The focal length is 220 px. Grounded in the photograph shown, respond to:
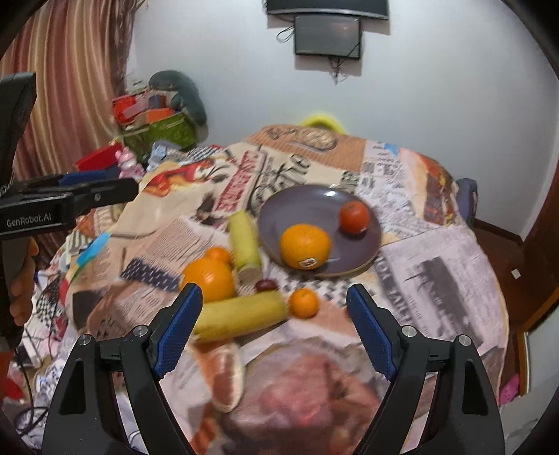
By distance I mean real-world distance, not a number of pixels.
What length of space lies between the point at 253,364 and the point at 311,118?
1.366 meters

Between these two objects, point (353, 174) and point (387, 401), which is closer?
point (387, 401)

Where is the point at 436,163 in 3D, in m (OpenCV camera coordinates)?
(0.513, -0.213, 0.513)

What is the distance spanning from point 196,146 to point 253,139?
1305 millimetres

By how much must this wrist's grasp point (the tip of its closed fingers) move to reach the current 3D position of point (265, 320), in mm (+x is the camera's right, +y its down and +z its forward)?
(-8, 49, 68)

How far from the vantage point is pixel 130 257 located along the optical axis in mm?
306

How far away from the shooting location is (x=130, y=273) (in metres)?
0.264

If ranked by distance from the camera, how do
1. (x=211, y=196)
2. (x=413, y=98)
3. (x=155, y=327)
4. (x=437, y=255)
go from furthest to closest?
(x=413, y=98) → (x=211, y=196) → (x=437, y=255) → (x=155, y=327)

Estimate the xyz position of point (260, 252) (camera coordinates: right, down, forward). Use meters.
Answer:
(-0.017, 0.028, 0.298)

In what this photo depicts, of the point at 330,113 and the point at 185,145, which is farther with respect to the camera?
the point at 185,145

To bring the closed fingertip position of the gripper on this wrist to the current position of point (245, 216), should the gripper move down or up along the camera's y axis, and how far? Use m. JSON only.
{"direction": "up", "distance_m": 0.058}

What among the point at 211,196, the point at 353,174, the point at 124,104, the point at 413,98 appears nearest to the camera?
the point at 211,196

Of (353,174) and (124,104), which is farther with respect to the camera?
(124,104)

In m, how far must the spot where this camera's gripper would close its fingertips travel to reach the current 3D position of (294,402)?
0.119

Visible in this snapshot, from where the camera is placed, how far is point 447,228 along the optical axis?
323mm

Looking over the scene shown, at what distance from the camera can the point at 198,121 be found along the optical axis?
1.413 m

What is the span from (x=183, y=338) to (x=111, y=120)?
1794 mm

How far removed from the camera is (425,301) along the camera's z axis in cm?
22.9

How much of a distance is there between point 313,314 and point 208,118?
165.7 centimetres

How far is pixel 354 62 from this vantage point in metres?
0.910

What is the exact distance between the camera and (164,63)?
1.195 metres

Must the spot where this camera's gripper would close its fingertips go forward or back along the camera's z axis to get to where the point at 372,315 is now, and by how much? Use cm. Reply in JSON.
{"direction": "back", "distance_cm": 4.8}

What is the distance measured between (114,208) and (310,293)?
0.618m

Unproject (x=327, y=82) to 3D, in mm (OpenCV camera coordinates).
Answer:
(332, -904, 1054)

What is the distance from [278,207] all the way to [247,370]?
0.249 meters

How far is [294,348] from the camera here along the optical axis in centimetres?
19.5

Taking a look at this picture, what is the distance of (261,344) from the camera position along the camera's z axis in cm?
19.8
